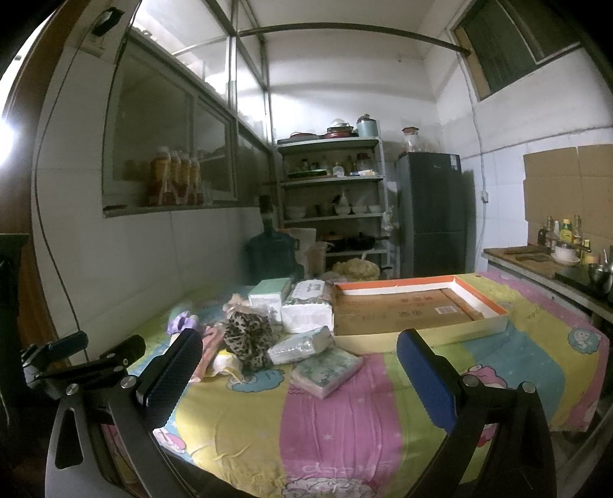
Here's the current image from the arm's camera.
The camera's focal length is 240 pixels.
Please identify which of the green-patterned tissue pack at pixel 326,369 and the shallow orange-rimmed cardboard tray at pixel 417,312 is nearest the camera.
The green-patterned tissue pack
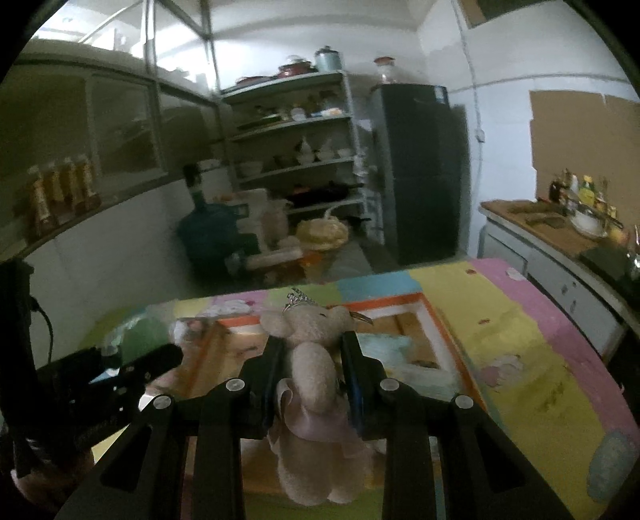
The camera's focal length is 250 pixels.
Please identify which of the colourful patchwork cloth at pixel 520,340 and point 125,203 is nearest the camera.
The colourful patchwork cloth at pixel 520,340
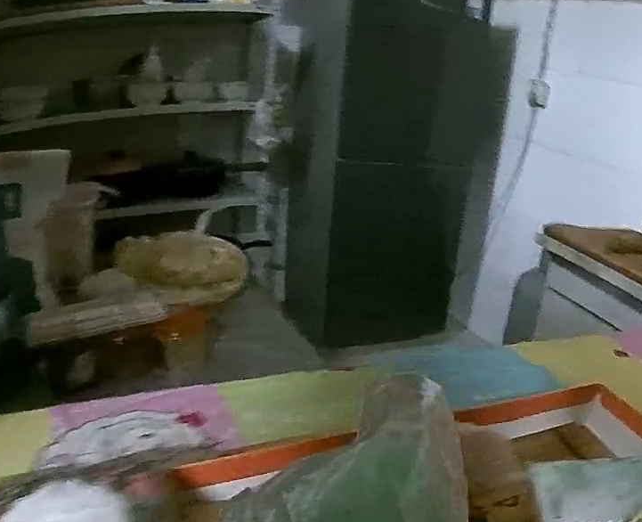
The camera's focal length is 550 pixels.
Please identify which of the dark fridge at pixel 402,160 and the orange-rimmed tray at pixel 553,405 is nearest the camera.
The orange-rimmed tray
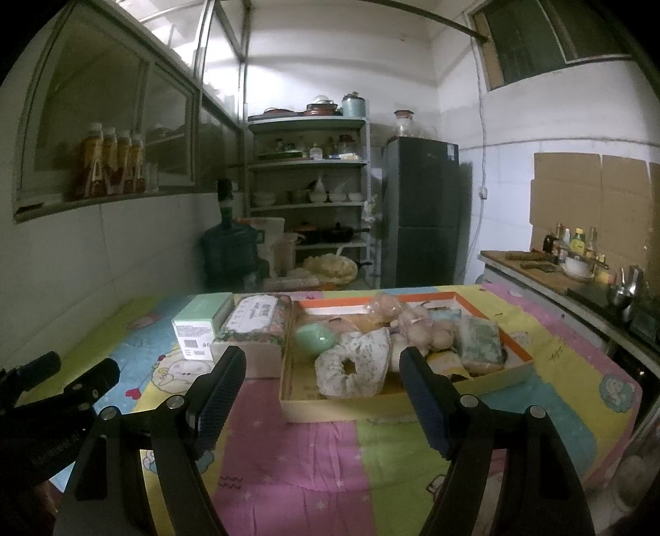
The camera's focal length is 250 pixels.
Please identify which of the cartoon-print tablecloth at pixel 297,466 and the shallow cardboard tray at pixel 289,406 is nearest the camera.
The cartoon-print tablecloth
